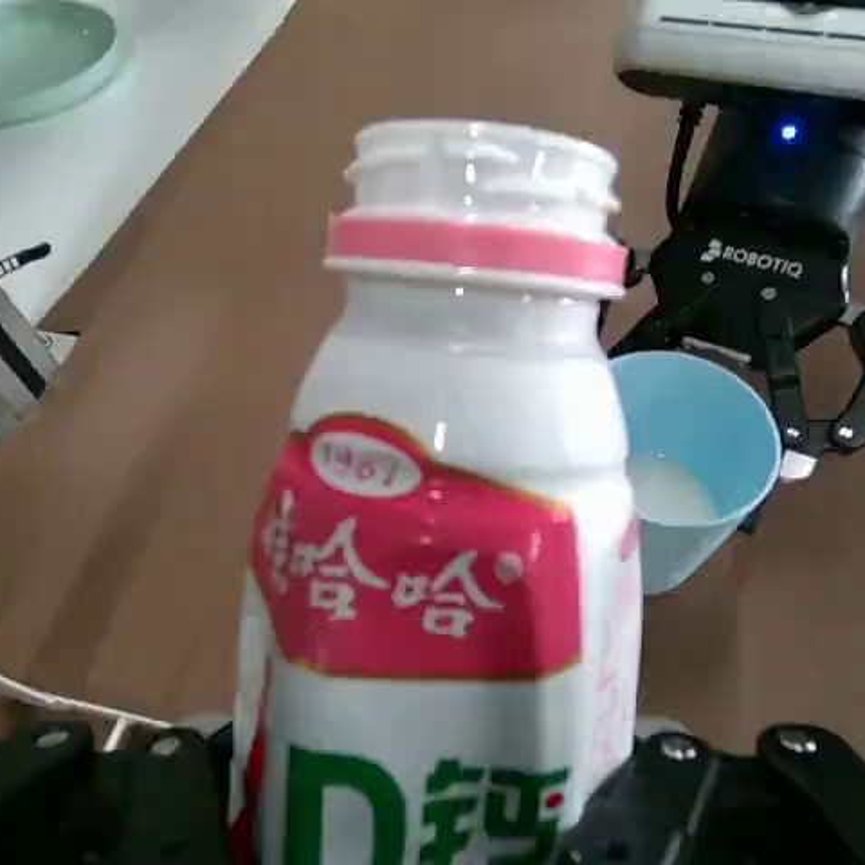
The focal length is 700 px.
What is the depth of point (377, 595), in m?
0.078
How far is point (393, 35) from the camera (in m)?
0.593
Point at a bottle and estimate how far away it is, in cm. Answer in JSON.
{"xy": [451, 521], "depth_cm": 7.7}
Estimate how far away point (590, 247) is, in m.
0.083
